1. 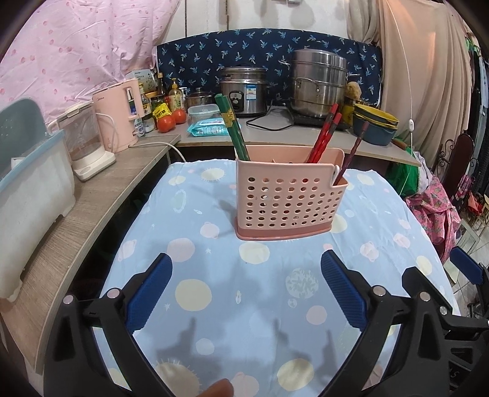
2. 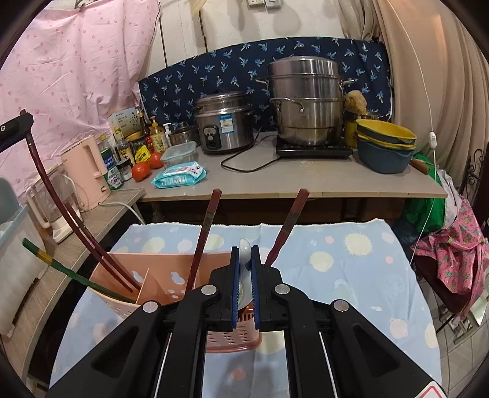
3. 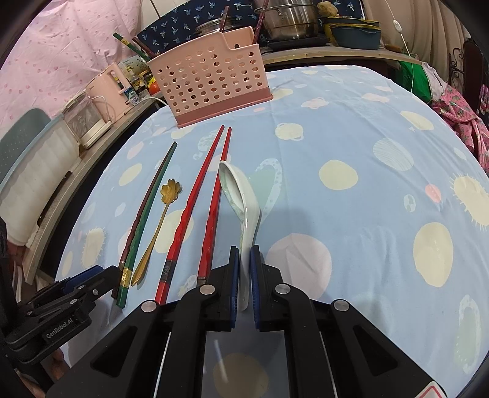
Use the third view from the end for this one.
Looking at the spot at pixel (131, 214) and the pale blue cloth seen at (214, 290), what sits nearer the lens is the pale blue cloth seen at (214, 290).
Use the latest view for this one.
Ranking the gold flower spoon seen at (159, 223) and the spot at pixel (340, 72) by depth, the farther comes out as the spot at pixel (340, 72).
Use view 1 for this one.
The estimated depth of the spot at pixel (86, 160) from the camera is 41.0 cm.
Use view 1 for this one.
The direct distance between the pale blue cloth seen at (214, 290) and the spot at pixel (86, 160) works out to 53.0 cm.
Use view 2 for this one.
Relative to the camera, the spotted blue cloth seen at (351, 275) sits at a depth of 27.8 cm.
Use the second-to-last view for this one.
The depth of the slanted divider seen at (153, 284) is 19.9 cm.
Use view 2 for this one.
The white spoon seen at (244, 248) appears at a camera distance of 11.7 cm.
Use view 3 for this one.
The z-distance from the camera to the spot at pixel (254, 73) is 25.9 cm.
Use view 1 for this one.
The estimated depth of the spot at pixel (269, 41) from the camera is 80.1 cm.
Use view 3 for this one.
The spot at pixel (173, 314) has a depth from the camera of 6.4 cm.
